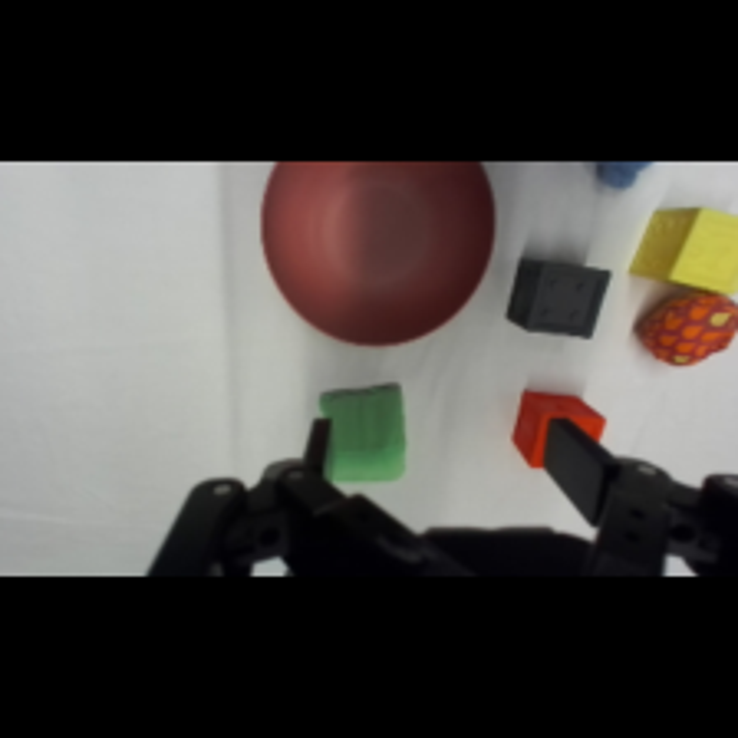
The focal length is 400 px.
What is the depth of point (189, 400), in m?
0.407
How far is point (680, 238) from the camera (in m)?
0.310
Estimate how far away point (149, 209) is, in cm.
34.9
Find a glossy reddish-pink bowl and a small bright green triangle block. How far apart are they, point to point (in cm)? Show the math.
Glossy reddish-pink bowl: pixel (380, 248), depth ≈ 35.6 cm
Small bright green triangle block: pixel (364, 433), depth ≈ 37.6 cm
Difference across the image ≈ 16.9 cm
Depth difference = 37.6 - 35.6 = 2.0 cm
Distance = √(difference across the image² + depth difference²) = √(16.9² + 2.0²) = 17.0 cm
